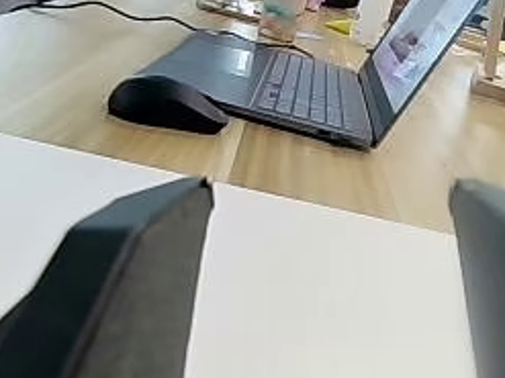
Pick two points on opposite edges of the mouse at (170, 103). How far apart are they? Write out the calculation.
Physical size ~ 8.4 cm
Endpoints: (112, 94), (221, 111)
Apparent size = sqrt((221 - 112)**2 + (111 - 94)**2) = 110 px
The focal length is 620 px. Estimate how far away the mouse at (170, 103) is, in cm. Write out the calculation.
Distance from the camera = focal length * physical size / apparent size = 620 * 8.4 / 110 = 47.3 cm
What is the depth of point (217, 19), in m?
0.886
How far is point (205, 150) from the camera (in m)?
0.456
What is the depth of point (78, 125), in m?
0.431
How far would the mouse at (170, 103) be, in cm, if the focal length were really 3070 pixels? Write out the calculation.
Distance from the camera = focal length * physical size / apparent size = 3070 * 8.4 / 110 = 234.4 cm
